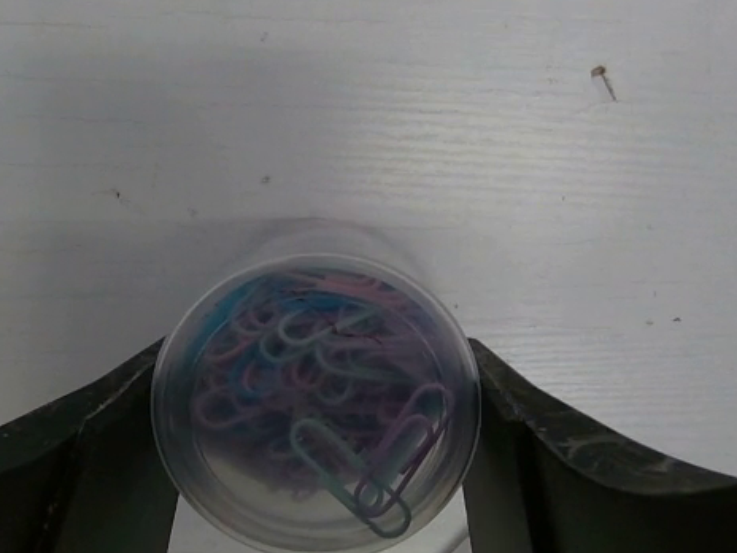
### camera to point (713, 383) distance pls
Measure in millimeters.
179 mm

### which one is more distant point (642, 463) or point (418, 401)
Point (418, 401)

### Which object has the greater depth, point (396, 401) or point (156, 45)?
Point (156, 45)

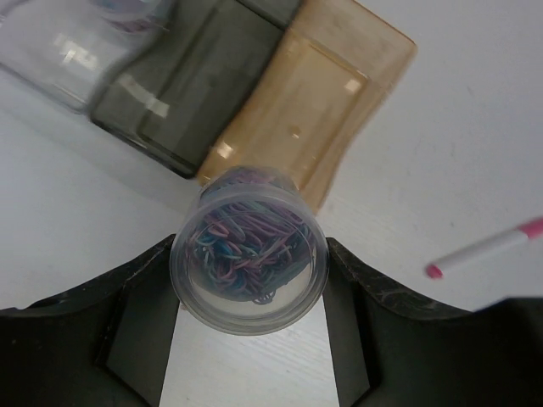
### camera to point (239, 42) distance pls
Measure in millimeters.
281 mm

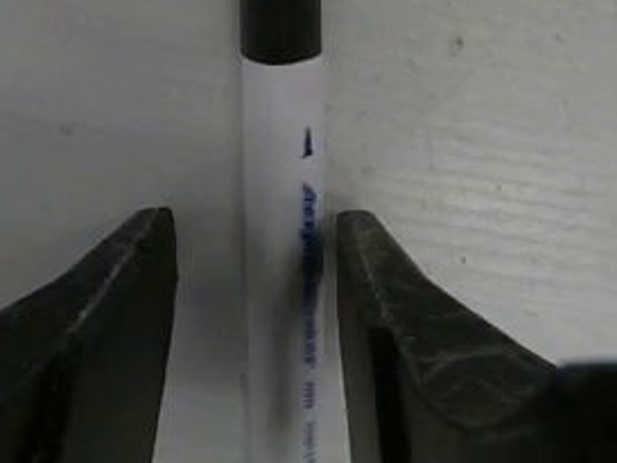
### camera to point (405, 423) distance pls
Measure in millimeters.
76 mm

